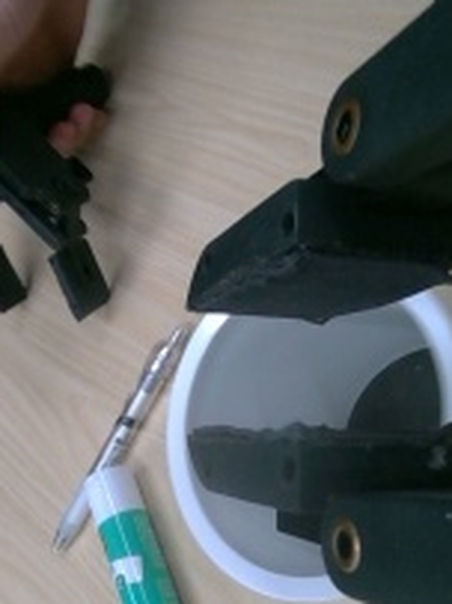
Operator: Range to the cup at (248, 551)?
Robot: Around 16.1 centimetres.
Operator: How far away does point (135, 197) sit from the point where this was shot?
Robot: Around 38.0 centimetres.
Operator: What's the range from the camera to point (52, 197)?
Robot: Around 32.8 centimetres.
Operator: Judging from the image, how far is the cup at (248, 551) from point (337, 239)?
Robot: Around 10.8 centimetres.
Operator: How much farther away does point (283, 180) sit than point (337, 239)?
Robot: Around 23.0 centimetres.
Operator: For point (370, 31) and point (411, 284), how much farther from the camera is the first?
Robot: Around 21.0 centimetres.
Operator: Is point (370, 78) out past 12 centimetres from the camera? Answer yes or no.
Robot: No.
